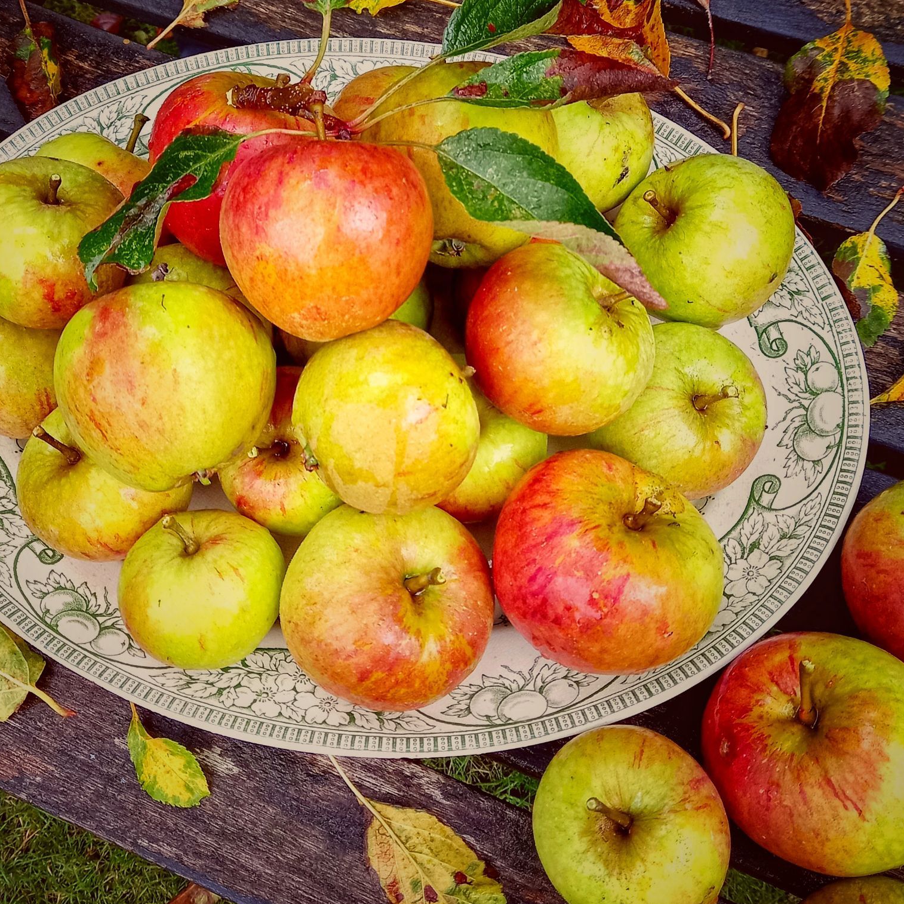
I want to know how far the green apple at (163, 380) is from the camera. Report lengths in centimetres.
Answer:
38.6
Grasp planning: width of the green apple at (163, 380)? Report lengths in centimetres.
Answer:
6.8
